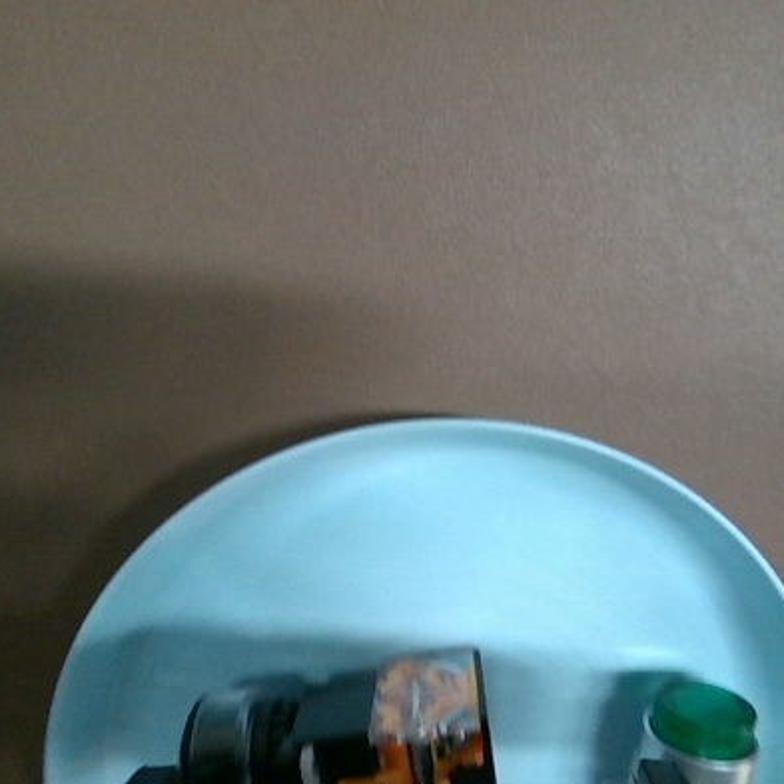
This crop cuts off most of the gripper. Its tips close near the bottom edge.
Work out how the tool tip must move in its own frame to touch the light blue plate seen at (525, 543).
right by 0.025 m; up by 0.047 m; forward by 0.022 m
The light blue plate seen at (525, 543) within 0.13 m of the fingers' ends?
yep
